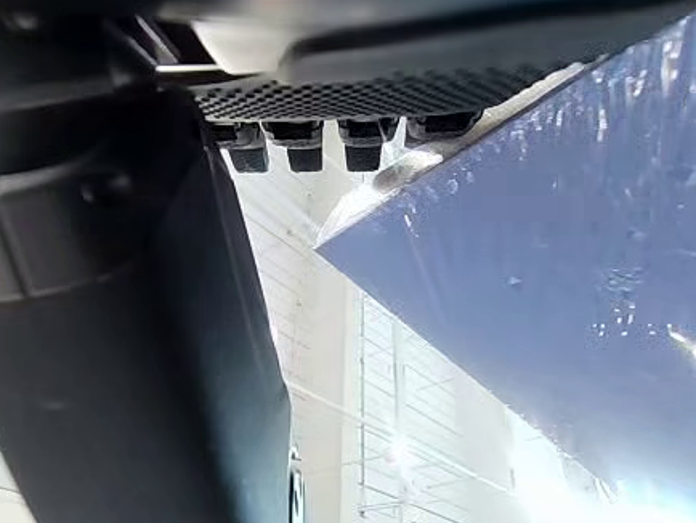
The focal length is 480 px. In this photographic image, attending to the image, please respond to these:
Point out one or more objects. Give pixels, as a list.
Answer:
- folder (623, 279)

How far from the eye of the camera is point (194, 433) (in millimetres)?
55

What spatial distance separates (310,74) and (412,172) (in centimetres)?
3.7

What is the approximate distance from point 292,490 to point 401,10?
0.258 feet

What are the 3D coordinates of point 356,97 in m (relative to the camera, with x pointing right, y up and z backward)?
(0.001, 0.026, -0.077)

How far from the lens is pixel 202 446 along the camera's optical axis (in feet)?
0.19

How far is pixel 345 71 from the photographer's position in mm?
63

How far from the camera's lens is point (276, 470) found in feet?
0.26

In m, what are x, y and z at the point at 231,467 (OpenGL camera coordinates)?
(-0.015, -0.027, -0.062)

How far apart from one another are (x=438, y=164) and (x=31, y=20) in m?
0.07

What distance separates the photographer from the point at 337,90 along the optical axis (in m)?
0.07

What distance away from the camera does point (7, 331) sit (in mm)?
48

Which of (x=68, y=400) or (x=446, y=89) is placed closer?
(x=68, y=400)

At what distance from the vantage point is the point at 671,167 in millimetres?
68

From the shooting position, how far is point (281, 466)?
0.08 meters

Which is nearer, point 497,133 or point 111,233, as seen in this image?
point 111,233
